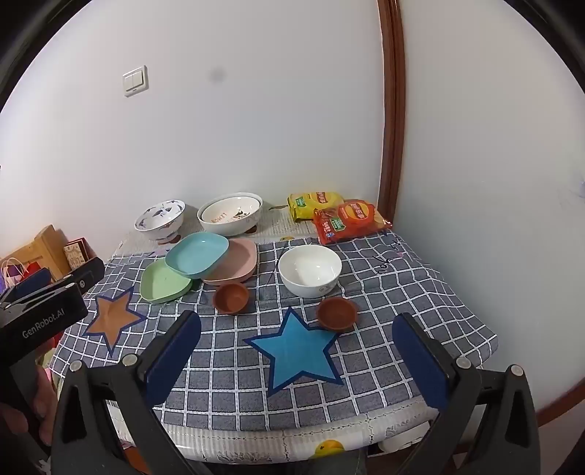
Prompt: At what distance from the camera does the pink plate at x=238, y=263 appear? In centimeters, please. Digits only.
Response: 52.6

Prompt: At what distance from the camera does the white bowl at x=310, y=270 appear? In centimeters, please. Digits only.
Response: 47.3

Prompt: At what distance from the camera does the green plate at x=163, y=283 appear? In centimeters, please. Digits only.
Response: 47.6

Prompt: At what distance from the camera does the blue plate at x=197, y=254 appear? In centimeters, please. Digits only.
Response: 50.6

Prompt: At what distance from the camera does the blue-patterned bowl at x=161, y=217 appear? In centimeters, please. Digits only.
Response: 66.5

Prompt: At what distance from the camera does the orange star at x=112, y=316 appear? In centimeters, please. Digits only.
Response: 37.4

